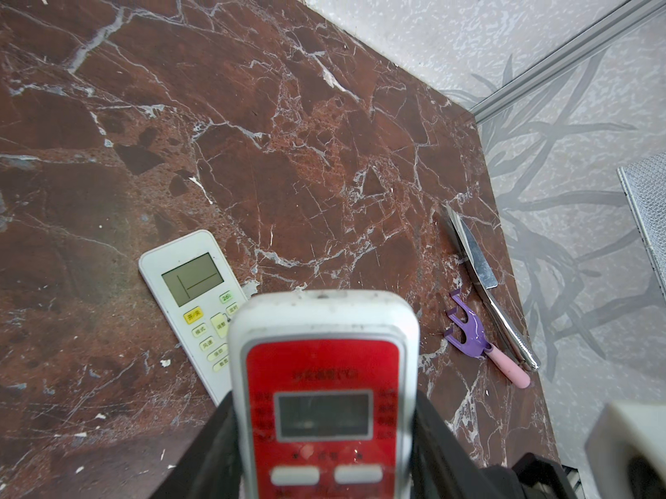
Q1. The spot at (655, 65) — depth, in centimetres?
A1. 47.6 centimetres

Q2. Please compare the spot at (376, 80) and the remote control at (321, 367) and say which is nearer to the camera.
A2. the remote control at (321, 367)

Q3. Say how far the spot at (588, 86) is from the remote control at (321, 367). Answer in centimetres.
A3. 75.5 centimetres

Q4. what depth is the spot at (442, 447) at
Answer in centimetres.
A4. 6.3 centimetres

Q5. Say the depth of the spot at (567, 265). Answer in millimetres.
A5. 558 millimetres

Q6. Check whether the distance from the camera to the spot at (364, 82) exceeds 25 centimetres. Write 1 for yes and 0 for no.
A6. 1

